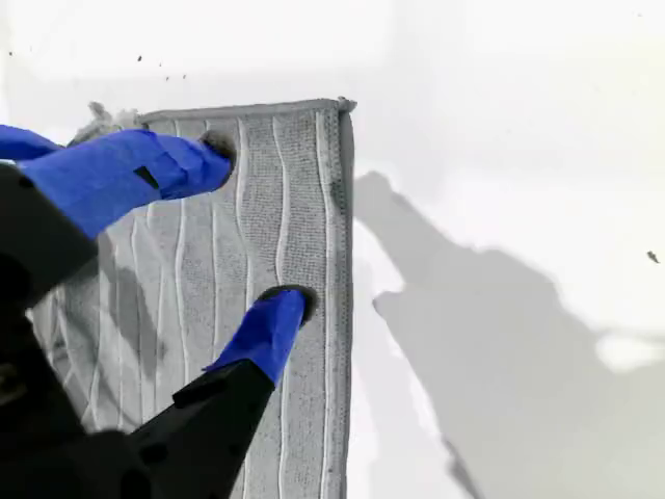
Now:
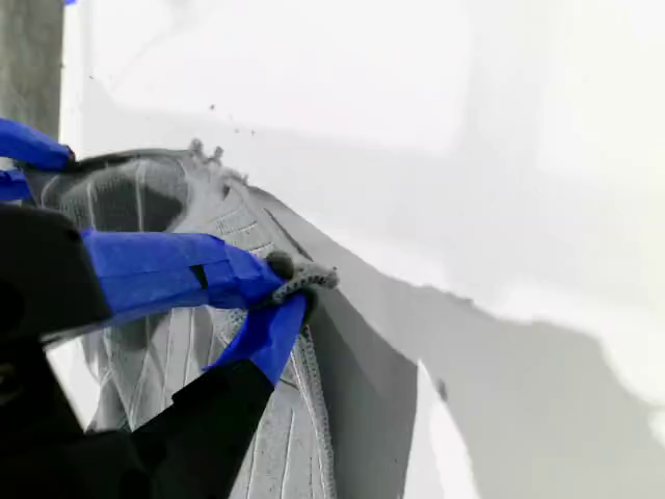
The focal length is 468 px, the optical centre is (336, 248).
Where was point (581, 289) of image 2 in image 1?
[519, 170]
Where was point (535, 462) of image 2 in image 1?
[494, 350]
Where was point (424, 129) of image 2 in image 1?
[353, 38]
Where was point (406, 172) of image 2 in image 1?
[341, 87]
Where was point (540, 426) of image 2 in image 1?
[495, 314]
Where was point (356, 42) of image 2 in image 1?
out of view
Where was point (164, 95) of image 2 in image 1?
[87, 55]
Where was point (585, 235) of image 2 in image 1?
[517, 115]
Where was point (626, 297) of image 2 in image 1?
[561, 169]
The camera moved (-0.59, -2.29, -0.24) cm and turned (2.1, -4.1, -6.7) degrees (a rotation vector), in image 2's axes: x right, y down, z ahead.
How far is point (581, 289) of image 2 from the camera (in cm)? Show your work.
Same point in image 1: (519, 170)
Lens distortion: small
Corrected for the turn = (519, 170) rotated by (-2.1, 4.1, 6.7) degrees = (565, 210)
Parallax in y = 210 − 289 = -79 px
Pixels from centre = 210 − 248 = -38 px
Depth = (focal length × move down − pixels from centre × move ahead) ÷ parallax = (468 × (-2.29) − (-38) × (-0.24)) ÷ (-79) = (-1071.72 − 9.12) ÷ (-79) = -1080.84 ÷ (-79) = 13.7 cm
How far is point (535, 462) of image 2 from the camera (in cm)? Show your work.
Same point in image 1: (494, 350)
Lens distortion: small
Corrected for the turn = (494, 350) rotated by (-2.1, 4.1, 6.7) degrees = (519, 392)
Parallax in y = 392 − 462 = -70 px
Pixels from centre = 392 − 248 = 144 px
Depth = (focal length × move down − pixels from centre × move ahead) ÷ parallax = (468 × (-2.29) − 144 × (-0.24)) ÷ (-70) = (-1071.72 − (-34.56)) ÷ (-70) = -1037.16 ÷ (-70) = 14.8 cm
